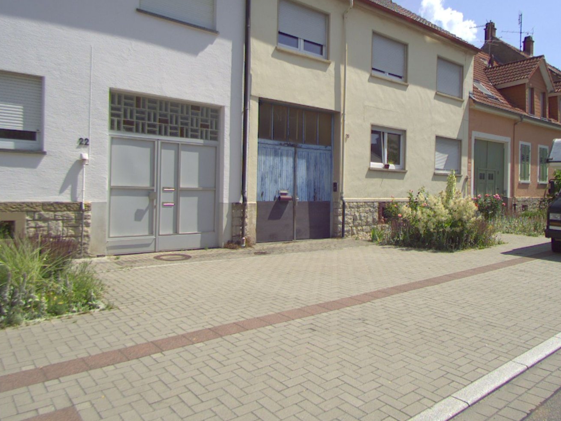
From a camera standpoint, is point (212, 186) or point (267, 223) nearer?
point (212, 186)

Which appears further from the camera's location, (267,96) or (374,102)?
(374,102)

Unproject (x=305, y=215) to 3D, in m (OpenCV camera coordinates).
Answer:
(0.71, 0.13, 11.97)

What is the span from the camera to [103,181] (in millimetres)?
8539

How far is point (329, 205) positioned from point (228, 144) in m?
3.77

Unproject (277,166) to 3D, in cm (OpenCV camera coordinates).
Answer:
(-7, -114, 1137)

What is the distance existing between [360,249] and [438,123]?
300 inches

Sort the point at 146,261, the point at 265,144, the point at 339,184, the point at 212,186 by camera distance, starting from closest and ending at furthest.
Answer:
1. the point at 146,261
2. the point at 212,186
3. the point at 265,144
4. the point at 339,184

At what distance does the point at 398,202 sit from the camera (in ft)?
43.0

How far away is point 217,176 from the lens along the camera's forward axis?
10.2 m

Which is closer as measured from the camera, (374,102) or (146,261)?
(146,261)

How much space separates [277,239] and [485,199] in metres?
8.51

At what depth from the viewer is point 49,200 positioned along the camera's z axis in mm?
7960

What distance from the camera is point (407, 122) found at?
1415 centimetres

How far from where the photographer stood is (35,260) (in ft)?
17.4

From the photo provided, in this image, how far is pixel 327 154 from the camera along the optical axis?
12.4 meters

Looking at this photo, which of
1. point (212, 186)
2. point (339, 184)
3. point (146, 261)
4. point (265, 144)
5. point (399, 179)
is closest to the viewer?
point (146, 261)

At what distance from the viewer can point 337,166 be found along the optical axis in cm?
1243

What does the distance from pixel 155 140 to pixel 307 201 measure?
4559 mm

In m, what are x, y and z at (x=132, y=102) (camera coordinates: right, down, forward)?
(-3.10, -2.20, 9.01)

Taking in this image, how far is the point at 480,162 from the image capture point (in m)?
17.5

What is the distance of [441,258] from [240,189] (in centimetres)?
484

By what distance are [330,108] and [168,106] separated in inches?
188
